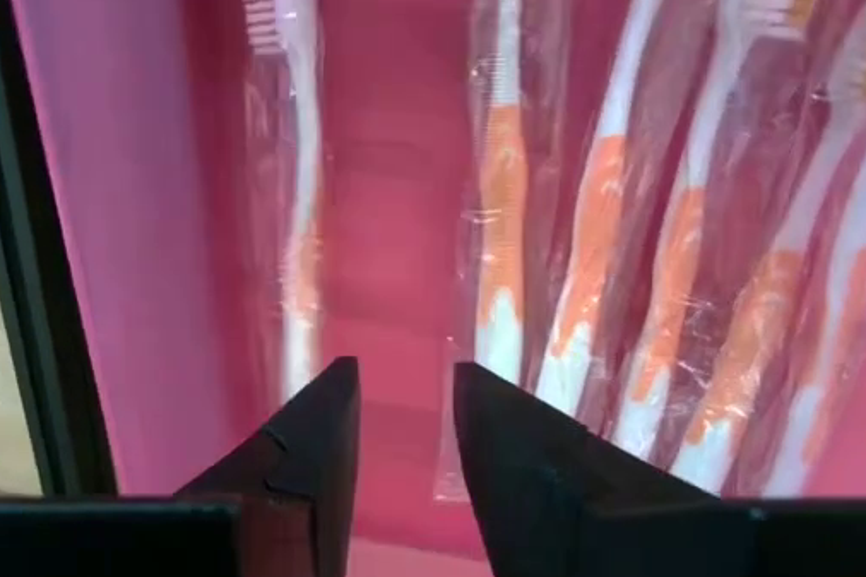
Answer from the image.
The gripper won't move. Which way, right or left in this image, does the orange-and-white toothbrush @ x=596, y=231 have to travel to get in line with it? left
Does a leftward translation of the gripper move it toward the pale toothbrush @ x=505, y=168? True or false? false
